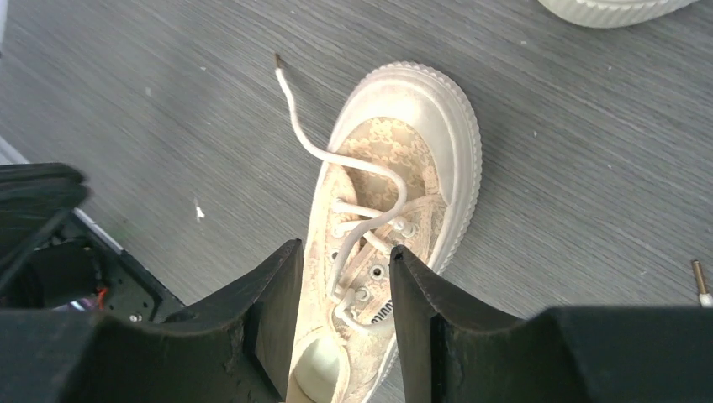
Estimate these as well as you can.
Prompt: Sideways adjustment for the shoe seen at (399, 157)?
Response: right 3.0 cm

